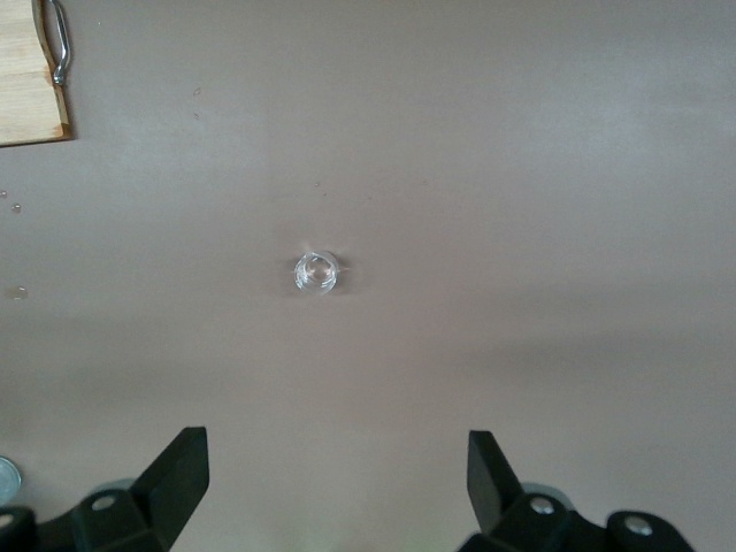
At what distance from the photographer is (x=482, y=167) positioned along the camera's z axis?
54.7 cm

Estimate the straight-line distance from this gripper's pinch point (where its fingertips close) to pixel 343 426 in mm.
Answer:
472

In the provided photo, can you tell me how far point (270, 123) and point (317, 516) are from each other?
54.4 cm

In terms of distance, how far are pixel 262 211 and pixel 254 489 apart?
1.293 ft

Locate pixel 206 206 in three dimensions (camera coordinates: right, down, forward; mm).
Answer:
(-206, -90, 557)

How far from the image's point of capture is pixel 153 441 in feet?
2.029

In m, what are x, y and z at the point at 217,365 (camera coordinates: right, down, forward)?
(-0.205, 0.117, 0.597)

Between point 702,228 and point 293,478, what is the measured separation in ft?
2.089

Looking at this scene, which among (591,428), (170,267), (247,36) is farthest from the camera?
(591,428)

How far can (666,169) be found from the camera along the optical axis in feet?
1.788

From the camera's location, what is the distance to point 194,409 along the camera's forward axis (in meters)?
0.609

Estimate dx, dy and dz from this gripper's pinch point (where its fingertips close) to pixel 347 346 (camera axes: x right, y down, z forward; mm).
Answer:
(-19, 31, 427)

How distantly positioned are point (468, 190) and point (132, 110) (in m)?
0.422

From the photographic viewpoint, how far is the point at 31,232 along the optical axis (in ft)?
1.853

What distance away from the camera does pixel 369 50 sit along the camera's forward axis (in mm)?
522

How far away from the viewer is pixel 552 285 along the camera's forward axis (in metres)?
0.573

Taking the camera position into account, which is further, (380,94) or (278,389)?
(278,389)

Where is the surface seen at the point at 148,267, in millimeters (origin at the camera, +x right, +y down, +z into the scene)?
(-287, -14, 573)

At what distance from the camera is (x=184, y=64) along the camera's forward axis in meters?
0.526

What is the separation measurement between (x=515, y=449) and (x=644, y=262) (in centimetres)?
30.2

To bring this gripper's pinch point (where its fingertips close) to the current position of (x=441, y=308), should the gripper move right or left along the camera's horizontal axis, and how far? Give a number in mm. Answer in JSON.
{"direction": "right", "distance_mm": 102}

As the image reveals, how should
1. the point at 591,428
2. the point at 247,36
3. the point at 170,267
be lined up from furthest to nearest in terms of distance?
the point at 591,428, the point at 170,267, the point at 247,36

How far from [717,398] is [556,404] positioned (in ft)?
0.720

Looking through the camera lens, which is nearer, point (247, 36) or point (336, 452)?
point (247, 36)

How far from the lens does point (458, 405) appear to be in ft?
1.985

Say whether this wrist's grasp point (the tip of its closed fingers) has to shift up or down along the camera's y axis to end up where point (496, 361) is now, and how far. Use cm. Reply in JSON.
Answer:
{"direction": "down", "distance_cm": 5.2}

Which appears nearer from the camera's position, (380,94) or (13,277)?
(380,94)
